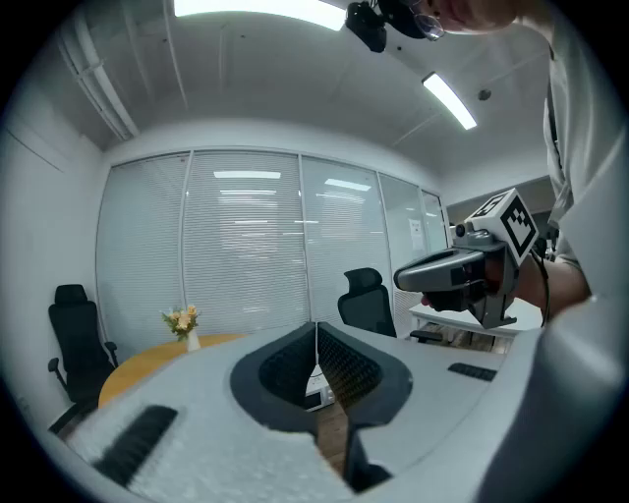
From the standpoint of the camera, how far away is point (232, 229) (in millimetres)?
1158

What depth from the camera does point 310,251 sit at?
1374 millimetres

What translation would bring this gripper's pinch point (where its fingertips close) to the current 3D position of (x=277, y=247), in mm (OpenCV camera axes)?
(-337, -82, 1170)

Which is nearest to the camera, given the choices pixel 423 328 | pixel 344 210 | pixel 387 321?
pixel 387 321

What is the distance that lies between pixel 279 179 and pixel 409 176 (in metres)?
2.242

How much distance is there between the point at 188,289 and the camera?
0.974m

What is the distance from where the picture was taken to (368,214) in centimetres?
168.7

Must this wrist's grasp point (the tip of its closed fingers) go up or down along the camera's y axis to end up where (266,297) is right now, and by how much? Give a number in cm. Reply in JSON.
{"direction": "down", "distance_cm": 34.7}

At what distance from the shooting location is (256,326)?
3.721 ft

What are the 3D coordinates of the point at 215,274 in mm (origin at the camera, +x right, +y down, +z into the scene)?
(-812, 199, 1073)

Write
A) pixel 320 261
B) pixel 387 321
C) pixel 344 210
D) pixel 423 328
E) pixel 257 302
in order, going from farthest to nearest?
pixel 423 328
pixel 344 210
pixel 320 261
pixel 257 302
pixel 387 321

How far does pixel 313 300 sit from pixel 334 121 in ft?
7.672

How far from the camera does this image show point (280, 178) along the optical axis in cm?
135.8

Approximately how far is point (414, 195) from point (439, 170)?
5.977ft

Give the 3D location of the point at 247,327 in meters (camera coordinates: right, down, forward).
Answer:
(-0.574, 0.656, 1.109)

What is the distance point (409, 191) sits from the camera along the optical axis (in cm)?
210.2

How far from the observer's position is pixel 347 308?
2.908ft

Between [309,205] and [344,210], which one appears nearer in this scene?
[309,205]

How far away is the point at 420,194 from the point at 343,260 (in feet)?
6.753

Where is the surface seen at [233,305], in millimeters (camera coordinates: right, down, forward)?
(-674, 454, 1095)

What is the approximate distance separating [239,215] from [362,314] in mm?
1249

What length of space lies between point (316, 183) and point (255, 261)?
3.311ft

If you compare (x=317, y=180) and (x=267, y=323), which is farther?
(x=317, y=180)

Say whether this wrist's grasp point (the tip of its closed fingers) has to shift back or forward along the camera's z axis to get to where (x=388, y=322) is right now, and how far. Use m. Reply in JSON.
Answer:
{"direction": "forward", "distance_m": 0.887}

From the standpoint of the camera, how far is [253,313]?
1141 millimetres

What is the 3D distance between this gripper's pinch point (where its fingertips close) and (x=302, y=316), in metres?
1.306

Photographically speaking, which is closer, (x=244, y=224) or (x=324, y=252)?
(x=244, y=224)
